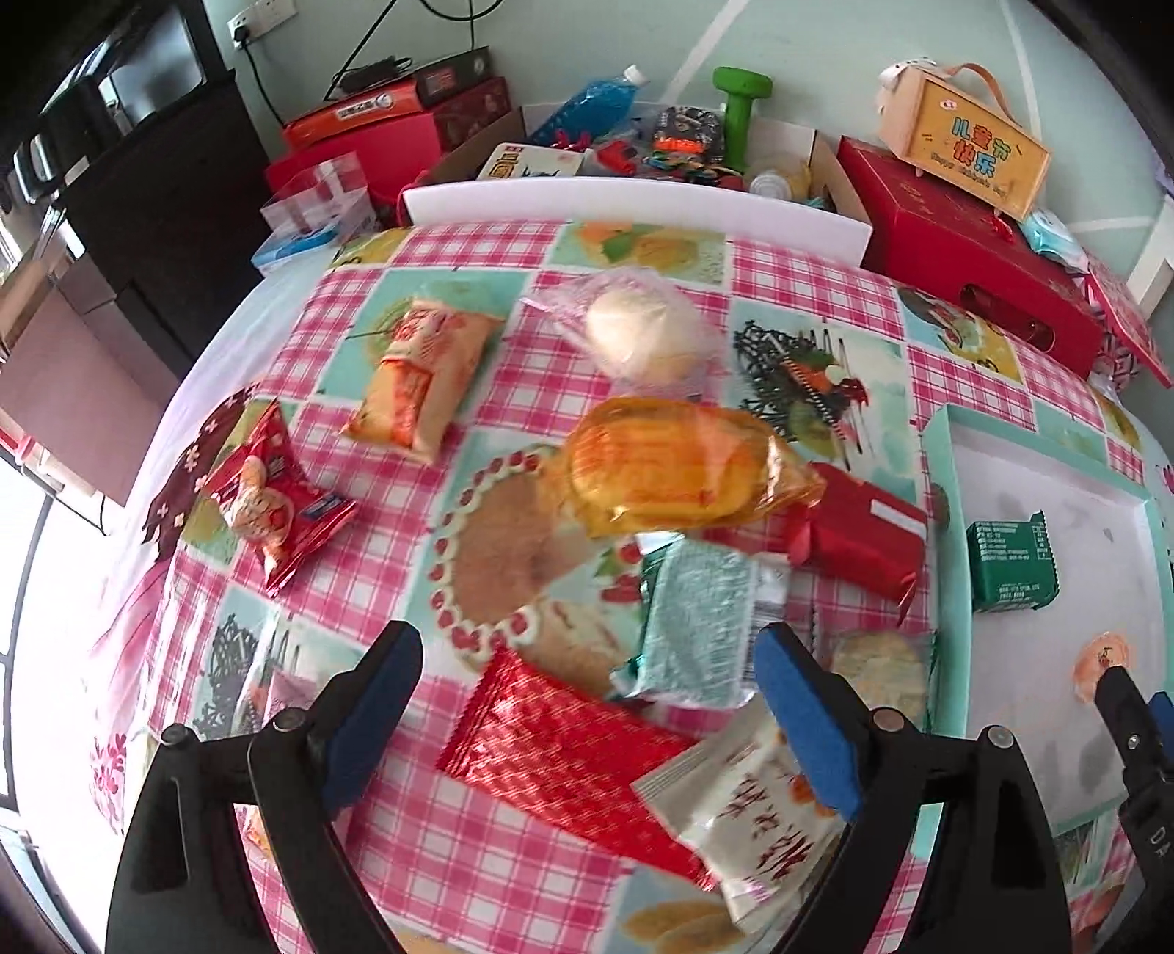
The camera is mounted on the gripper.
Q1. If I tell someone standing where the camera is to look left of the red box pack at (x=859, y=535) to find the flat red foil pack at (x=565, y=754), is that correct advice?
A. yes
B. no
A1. A. yes

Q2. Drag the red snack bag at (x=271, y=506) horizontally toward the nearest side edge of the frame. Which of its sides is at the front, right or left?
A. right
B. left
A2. B. left

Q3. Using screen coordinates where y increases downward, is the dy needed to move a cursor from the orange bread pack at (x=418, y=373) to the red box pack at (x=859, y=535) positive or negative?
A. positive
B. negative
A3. A. positive

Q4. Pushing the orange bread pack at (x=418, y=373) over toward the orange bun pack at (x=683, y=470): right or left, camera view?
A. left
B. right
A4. B. right

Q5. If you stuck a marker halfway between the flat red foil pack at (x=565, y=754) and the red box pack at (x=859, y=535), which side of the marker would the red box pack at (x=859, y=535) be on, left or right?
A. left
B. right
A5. B. right

